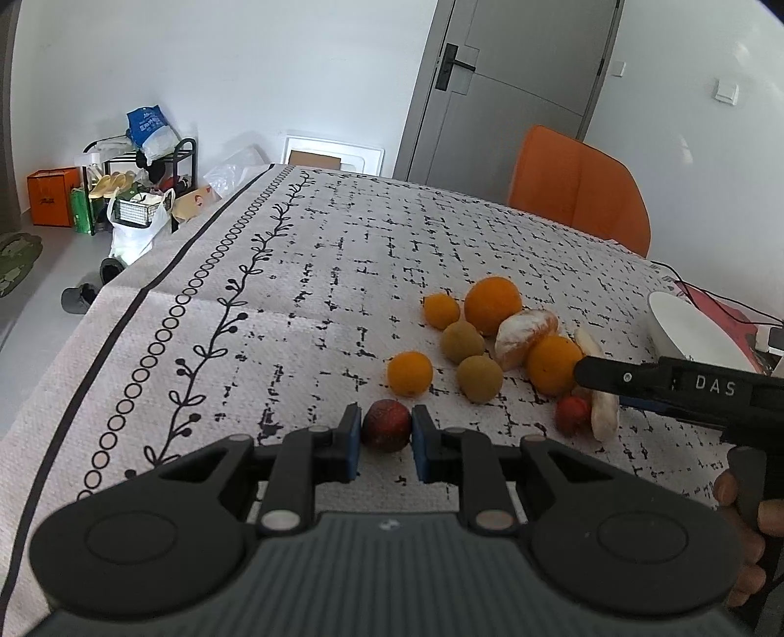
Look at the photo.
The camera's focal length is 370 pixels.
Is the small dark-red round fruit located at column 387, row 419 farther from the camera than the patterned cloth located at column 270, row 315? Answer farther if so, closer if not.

closer

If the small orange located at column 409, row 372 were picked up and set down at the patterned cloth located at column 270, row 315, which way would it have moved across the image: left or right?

left

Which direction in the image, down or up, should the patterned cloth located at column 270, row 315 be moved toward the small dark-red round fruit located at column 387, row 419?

down

